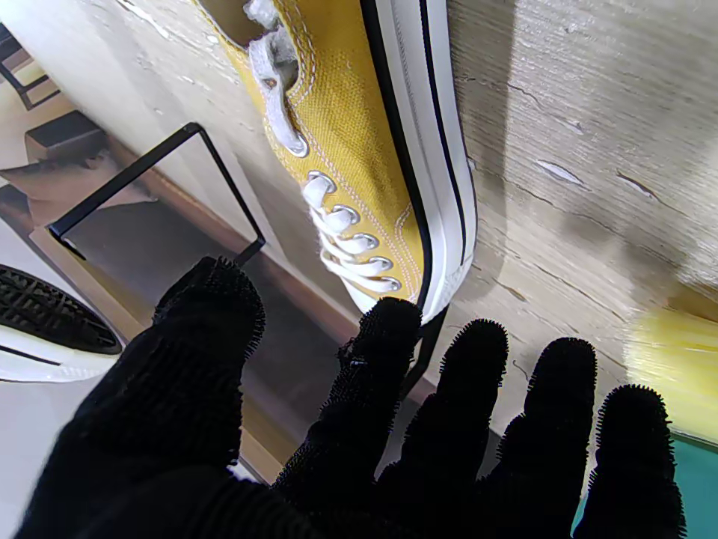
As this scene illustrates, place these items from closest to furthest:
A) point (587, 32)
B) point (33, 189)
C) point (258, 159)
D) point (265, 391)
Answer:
point (587, 32), point (258, 159), point (265, 391), point (33, 189)

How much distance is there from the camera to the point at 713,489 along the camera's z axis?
169 mm

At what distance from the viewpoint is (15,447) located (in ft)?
1.652

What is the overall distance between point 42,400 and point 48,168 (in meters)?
0.407

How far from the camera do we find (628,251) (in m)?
0.141

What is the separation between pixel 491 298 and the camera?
0.775 ft

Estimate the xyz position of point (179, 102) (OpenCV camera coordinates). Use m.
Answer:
(-0.158, -0.148, 0.382)

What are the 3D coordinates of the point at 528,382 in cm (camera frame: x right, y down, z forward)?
(12.4, 8.2, 28.8)

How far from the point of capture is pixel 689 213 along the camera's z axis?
0.376 feet

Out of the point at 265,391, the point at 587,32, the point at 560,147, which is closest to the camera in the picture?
the point at 587,32

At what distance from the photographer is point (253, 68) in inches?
5.08

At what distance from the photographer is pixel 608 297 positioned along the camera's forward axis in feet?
0.542

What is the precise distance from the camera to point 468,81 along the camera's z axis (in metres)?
0.139

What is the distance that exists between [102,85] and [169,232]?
0.665 feet

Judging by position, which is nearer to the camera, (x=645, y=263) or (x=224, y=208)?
(x=645, y=263)

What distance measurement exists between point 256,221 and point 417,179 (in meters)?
0.402

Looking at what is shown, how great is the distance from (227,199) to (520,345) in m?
0.407

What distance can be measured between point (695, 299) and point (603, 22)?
9.9cm

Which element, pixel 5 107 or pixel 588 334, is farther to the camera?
pixel 5 107

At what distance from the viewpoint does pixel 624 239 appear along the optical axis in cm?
13.8

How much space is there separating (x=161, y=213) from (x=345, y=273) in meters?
0.544

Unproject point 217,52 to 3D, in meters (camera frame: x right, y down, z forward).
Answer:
(-0.085, -0.131, 0.260)
